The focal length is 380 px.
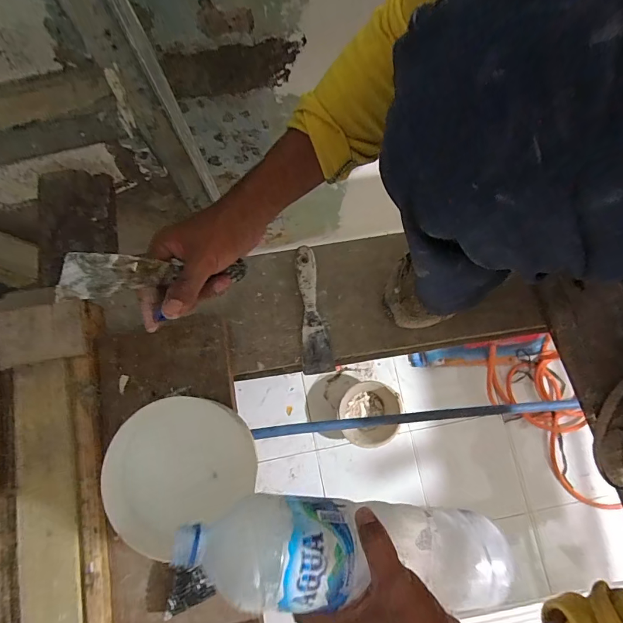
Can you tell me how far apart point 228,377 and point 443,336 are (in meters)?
0.317

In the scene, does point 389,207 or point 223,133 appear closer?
point 223,133

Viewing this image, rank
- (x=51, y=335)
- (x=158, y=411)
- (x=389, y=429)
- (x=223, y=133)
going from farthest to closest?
(x=389, y=429), (x=223, y=133), (x=51, y=335), (x=158, y=411)

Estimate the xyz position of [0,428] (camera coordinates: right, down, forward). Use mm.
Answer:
(-408, 154, 498)

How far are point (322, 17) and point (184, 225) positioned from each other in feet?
1.284

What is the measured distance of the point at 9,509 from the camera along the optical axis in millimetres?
484

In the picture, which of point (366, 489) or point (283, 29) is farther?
point (366, 489)

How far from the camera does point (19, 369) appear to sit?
505 millimetres

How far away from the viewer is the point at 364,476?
1.637 m

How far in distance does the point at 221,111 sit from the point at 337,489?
1.487m

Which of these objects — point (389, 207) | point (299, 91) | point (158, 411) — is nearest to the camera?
point (158, 411)

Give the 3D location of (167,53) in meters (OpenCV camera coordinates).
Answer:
(-0.204, -0.365, 0.536)

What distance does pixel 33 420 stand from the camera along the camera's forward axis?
49.6 centimetres

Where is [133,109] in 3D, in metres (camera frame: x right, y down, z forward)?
(-0.175, -0.199, 0.374)

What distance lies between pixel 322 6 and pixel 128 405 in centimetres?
60.4

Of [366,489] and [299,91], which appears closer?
[299,91]

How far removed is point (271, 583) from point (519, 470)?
5.624 ft

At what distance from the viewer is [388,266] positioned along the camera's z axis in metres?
0.593

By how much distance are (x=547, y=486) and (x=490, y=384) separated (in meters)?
0.477

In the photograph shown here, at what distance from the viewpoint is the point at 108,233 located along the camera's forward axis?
68.7 cm

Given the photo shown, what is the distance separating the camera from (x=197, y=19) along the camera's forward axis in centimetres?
50.3

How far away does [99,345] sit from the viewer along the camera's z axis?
21.30 inches

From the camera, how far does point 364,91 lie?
1.137ft
